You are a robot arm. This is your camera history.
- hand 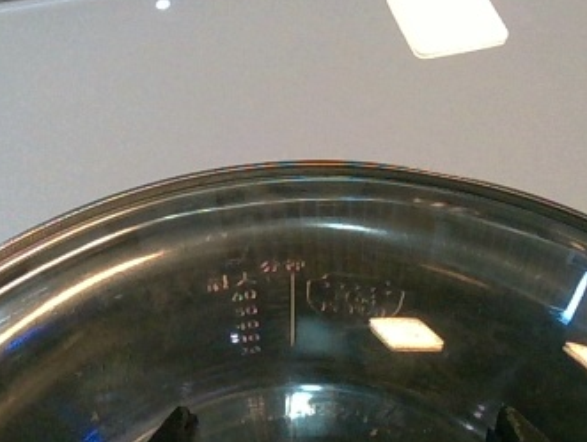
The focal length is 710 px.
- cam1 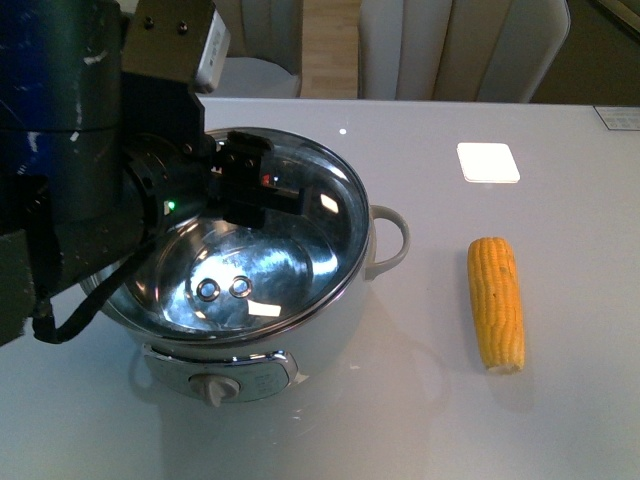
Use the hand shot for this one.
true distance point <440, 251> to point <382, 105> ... 22 centimeters.
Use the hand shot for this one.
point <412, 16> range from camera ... 44 centimeters.
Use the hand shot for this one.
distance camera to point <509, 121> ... 39 centimeters.
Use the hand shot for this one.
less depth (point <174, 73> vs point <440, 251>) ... Point <440, 251>.
